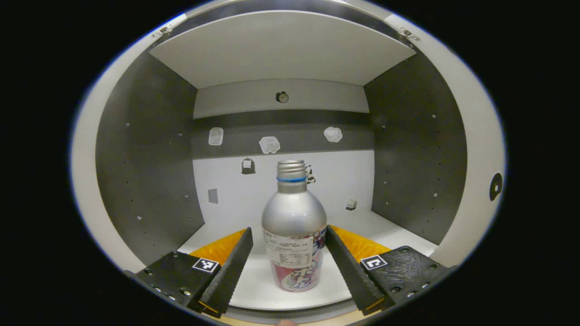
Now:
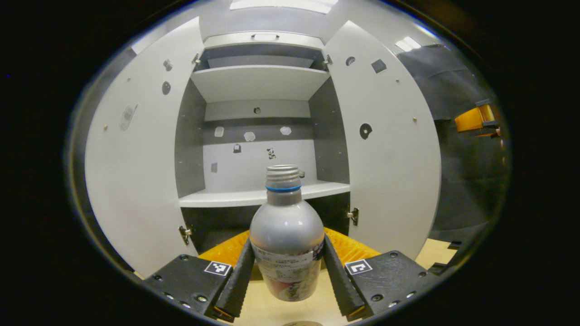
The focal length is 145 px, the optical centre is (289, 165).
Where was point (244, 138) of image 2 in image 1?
[259, 148]
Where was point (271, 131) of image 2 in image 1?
[306, 135]
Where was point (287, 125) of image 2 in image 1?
[336, 124]
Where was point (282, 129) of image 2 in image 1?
[327, 132]
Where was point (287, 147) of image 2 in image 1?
[335, 163]
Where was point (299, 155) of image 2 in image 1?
[354, 177]
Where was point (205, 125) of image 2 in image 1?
[193, 126]
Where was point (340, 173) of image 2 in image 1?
[421, 226]
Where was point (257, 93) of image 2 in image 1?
[282, 68]
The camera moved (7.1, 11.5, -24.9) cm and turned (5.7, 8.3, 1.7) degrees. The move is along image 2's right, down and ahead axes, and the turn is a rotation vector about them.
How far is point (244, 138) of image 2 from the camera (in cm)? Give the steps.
Same point in image 1: (259, 148)
Lens distortion: too large to triangulate
Estimated depth ≈ 56.1 cm
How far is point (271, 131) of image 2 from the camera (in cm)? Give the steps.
Same point in image 1: (306, 135)
Lens distortion: too large to triangulate
Estimated depth ≈ 59.1 cm
